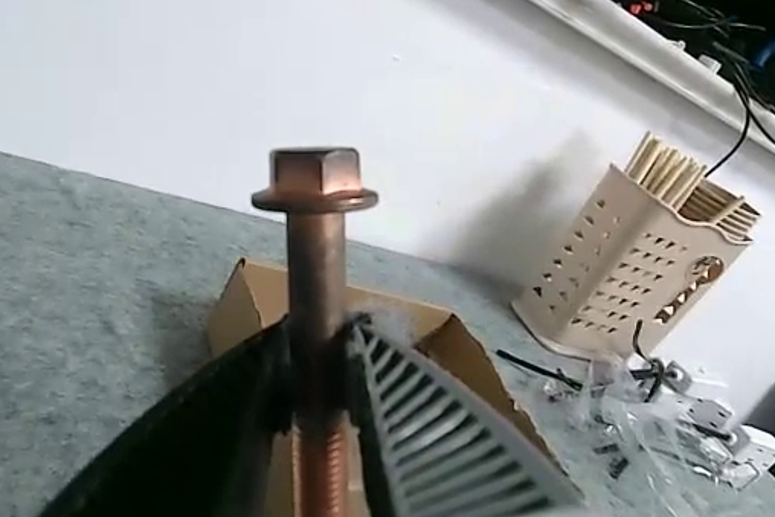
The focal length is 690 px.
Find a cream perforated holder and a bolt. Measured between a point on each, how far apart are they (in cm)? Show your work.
Cream perforated holder: at (636, 263), depth ≈ 57.1 cm
Bolt: at (316, 253), depth ≈ 10.9 cm
Gap across the image ≈ 25.2 cm
Depth gap = 57.1 - 10.9 = 46.2 cm
Total distance = √(gap across the image² + depth gap²) = √(25.2² + 46.2²) = 52.6 cm
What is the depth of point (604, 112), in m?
0.631
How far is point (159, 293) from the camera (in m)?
0.388
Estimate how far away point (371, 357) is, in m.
0.108
